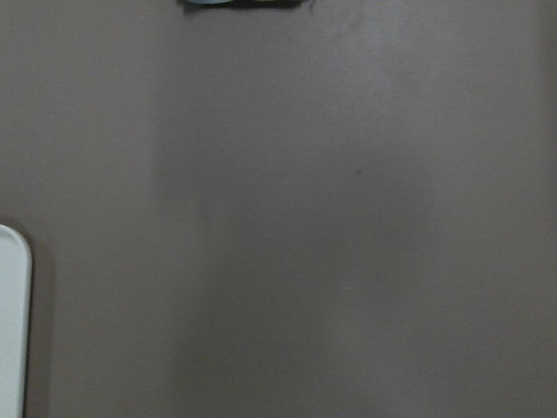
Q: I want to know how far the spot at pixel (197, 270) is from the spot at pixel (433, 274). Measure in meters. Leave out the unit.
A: 0.187
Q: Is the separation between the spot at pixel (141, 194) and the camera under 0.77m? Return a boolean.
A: true
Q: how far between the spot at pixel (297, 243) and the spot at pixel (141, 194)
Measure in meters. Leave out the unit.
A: 0.140
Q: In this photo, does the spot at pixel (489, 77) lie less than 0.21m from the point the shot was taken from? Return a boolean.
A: false
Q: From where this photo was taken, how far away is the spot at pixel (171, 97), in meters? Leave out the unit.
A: 0.349
